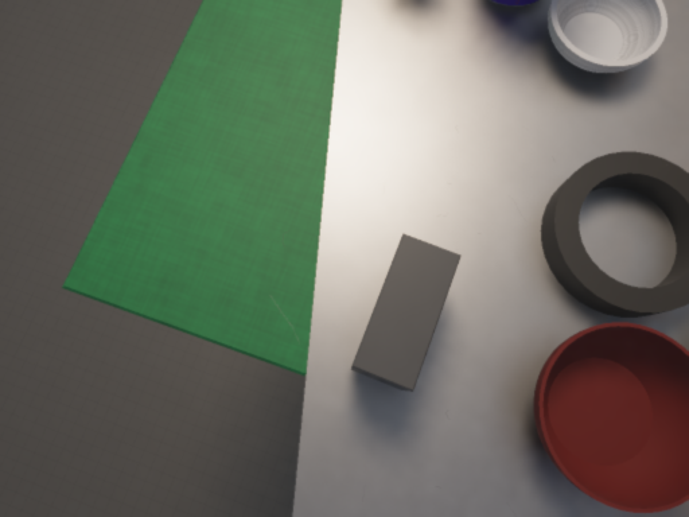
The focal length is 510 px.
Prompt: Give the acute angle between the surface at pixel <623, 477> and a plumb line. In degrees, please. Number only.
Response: 39

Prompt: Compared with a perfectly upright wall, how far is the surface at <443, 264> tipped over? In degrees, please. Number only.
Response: 90

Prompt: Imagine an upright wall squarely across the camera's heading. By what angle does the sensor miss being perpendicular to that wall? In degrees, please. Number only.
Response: 14

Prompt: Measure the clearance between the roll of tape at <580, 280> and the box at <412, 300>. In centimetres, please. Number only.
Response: 7.1

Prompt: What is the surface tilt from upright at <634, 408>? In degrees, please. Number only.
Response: 90

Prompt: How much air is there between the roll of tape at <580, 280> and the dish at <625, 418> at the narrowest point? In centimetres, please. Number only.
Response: 1.2

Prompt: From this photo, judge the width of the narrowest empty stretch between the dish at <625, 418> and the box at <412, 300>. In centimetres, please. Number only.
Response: 6.8

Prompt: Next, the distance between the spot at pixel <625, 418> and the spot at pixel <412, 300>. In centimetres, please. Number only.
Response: 16.2

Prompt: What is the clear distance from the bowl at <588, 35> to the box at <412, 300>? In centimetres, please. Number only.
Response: 17.8

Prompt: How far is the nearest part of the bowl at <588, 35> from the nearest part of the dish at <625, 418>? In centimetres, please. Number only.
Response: 17.8

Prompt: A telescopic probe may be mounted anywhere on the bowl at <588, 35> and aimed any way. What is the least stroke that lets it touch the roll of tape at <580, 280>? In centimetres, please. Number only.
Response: 6.2

